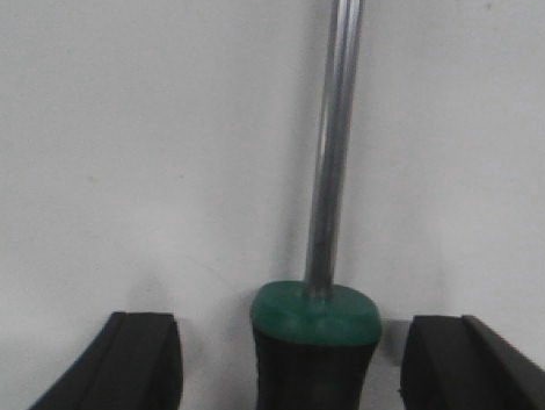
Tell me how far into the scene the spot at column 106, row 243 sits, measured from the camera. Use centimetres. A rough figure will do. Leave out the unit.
12
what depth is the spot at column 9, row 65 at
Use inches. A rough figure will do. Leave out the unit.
5
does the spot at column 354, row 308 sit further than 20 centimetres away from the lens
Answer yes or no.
No.
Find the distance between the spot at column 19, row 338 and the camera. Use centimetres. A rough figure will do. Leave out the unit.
13
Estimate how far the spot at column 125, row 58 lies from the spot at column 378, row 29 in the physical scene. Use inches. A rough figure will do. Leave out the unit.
2
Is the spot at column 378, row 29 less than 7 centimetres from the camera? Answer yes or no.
No.
